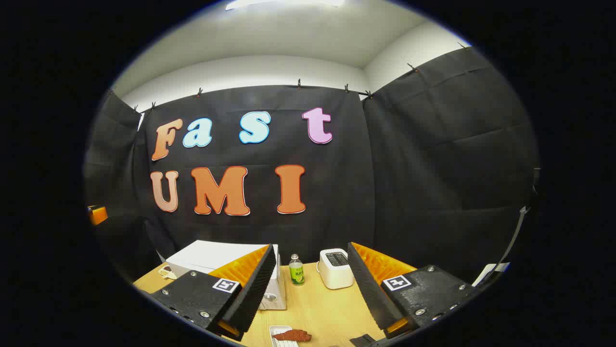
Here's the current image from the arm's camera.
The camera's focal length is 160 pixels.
From the camera's viewpoint, is the white cap at (294, 257) closer in than the spot at (410, 96)?
yes
What distance separates the white cap at (294, 257) from the spot at (250, 173), in metres?
0.545
The spot at (373, 220) vs the spot at (412, 94): is the first one nearer the camera?
no
How far into the scene is the spot at (253, 82), counting from the camera, in metres?
0.979
